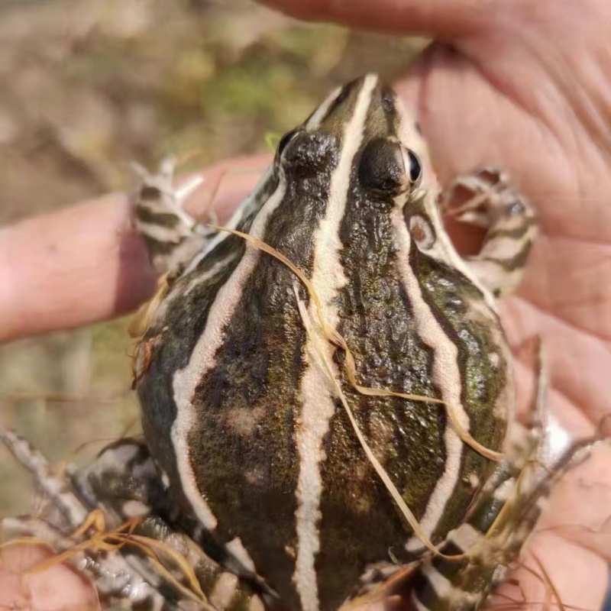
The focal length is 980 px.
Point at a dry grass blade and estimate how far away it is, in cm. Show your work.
Pixel: (347, 350)
Edges: (209, 224), (500, 458)
Apparent size = sqrt((500 - 209)^2 + (458 - 224)^2) = 373 px
Actual size: about 4.7 cm
Distance from the camera = focal length * actual size / apparent size = 980 * 4.7 / 373 = 12.3 cm
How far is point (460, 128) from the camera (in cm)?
16.9
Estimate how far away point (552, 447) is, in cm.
15.4
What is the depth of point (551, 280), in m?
0.17
